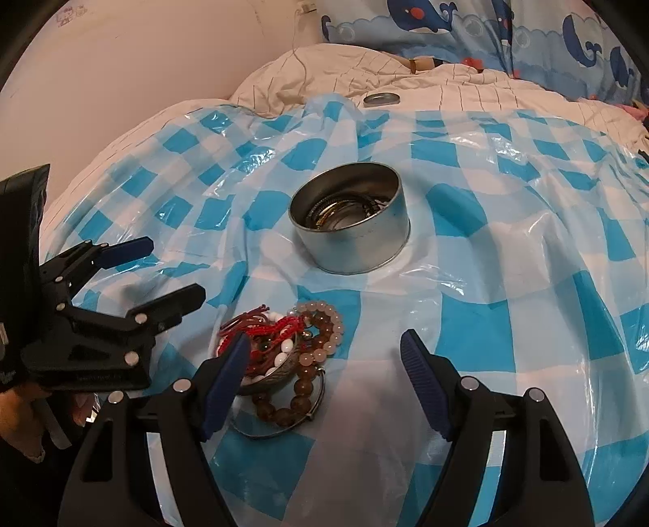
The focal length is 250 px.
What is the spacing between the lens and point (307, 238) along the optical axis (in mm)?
191

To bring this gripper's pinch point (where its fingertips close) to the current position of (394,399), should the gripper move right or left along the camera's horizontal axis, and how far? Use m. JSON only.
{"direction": "right", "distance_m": 0.035}

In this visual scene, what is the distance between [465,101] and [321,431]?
2.341 feet

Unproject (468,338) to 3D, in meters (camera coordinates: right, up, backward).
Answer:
(0.088, -0.041, -0.132)

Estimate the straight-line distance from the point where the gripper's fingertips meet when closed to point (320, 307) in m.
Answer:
0.050

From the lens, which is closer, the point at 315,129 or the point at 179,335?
the point at 179,335

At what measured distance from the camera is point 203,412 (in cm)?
6.3

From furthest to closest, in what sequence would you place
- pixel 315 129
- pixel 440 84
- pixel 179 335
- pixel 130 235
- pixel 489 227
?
pixel 440 84, pixel 315 129, pixel 130 235, pixel 179 335, pixel 489 227

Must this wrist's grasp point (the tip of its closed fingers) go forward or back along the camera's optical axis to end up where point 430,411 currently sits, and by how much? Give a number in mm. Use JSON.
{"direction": "back", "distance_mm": 55}

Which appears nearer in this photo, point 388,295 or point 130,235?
point 388,295

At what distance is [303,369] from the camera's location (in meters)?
0.143

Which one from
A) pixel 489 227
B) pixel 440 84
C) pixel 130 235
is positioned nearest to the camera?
pixel 489 227

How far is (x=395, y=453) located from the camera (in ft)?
0.307

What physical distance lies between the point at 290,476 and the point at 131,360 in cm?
9.7

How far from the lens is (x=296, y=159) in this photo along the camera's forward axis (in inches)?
12.19

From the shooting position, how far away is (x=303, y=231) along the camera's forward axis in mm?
185

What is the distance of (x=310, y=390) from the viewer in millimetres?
133

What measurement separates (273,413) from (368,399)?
5.5 centimetres

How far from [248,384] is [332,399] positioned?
4.9cm

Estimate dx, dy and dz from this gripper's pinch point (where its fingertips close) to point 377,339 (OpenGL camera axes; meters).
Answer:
(0.031, -0.005, -0.019)

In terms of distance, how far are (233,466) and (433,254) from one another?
0.198 m

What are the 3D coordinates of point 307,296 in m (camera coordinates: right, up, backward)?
(-0.014, -0.019, -0.191)

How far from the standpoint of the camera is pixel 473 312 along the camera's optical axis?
5.68 inches

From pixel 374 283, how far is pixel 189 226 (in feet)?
0.876

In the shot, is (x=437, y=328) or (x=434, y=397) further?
(x=437, y=328)

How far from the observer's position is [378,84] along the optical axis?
0.638 m

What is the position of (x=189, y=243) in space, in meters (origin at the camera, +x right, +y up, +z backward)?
(-0.182, 0.039, -0.296)
